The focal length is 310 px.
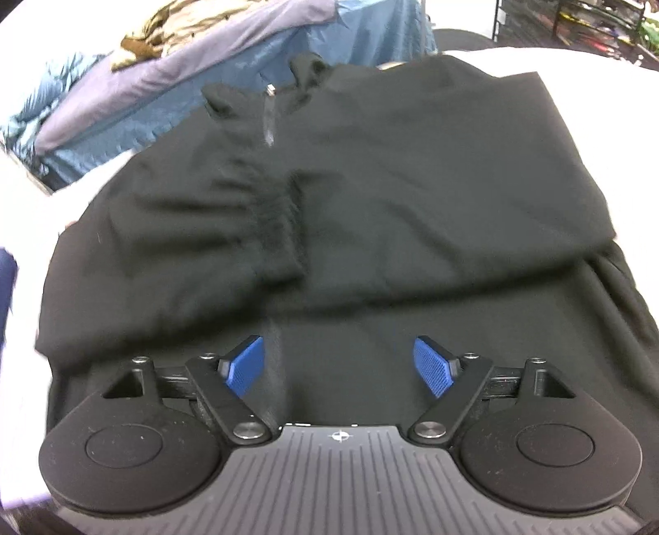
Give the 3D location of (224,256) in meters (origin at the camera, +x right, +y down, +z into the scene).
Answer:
(-0.080, -0.014, 0.207)

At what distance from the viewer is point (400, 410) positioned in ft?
0.574

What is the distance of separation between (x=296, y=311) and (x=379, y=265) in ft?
0.211

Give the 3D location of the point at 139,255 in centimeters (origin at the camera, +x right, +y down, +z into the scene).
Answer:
(-15.9, -1.7, 21.1)

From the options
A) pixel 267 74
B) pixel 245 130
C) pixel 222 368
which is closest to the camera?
pixel 222 368

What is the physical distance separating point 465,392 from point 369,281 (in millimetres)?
134

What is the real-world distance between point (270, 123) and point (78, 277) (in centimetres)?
24.6

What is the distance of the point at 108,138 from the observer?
2.576ft

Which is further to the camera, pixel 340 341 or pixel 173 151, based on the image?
pixel 173 151

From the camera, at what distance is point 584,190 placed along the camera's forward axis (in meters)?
0.180

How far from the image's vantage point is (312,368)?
0.193 m

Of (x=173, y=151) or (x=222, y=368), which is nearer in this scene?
(x=222, y=368)

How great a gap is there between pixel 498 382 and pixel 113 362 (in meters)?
0.270

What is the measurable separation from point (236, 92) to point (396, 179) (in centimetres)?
24.3

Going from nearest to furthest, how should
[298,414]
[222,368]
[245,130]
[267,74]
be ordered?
[222,368] → [298,414] → [245,130] → [267,74]

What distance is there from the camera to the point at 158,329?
0.200 meters

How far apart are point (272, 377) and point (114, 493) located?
163 millimetres

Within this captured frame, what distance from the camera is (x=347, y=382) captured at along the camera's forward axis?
7.34 inches

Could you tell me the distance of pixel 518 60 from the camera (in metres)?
0.273

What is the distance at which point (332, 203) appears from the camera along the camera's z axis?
224 mm

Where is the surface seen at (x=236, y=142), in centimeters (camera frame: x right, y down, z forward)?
(-10.1, -13.5, 27.8)

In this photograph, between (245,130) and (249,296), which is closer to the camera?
(249,296)

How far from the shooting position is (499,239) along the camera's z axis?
18.7 cm
